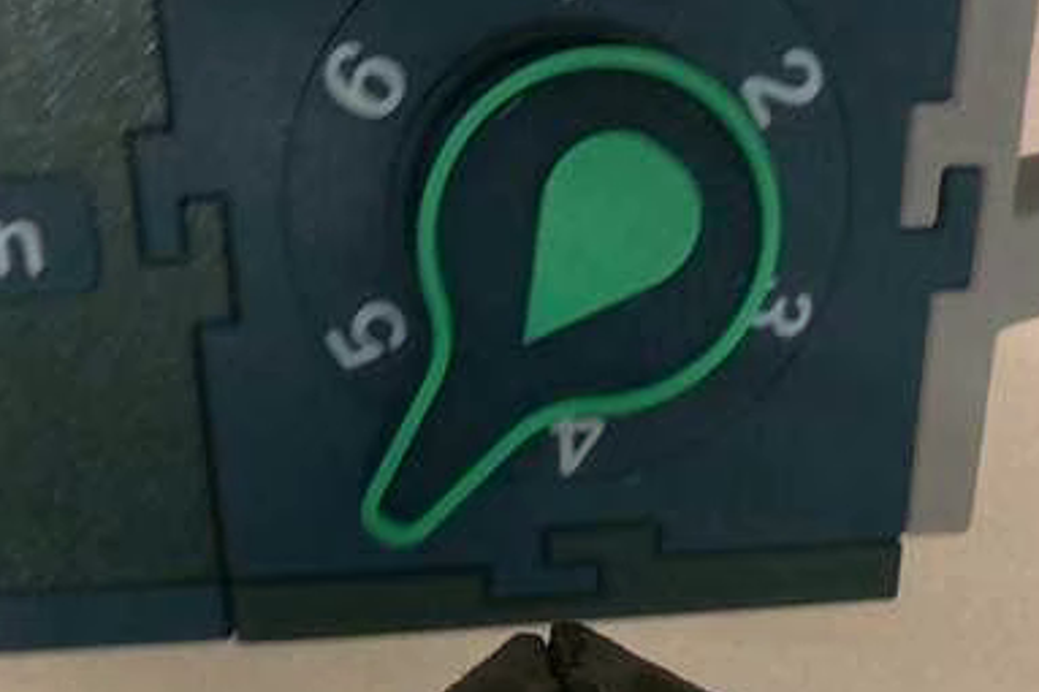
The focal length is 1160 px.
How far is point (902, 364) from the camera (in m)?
0.159
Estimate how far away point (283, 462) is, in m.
0.158
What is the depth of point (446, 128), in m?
0.140
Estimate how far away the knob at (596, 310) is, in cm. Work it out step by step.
Physical size: about 3.8 cm
Edges: (417, 277), (743, 338)
Size in the image = sqrt((743 - 417)^2 + (338 - 277)^2) = 332 px
Depth = focal length * physical size / size in the image = 1160 * 3.8 / 332 = 13.3 cm
